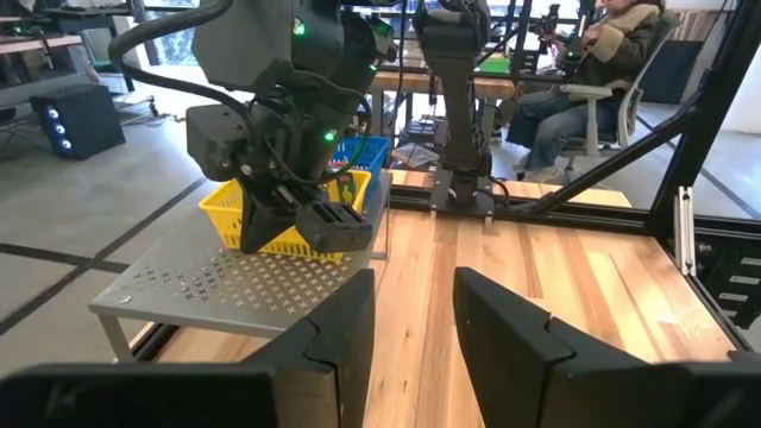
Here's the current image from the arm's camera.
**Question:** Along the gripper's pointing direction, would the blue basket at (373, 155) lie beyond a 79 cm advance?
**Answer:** No

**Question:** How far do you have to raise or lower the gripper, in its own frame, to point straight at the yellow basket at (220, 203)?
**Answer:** Down: 6.7 cm

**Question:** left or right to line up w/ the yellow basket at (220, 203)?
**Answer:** left

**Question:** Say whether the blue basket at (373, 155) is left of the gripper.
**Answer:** Yes

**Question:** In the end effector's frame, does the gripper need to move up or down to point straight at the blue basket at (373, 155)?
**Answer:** Down

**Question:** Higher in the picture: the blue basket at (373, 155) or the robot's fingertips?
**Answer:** The blue basket at (373, 155)

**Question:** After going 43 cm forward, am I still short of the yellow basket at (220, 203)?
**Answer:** No

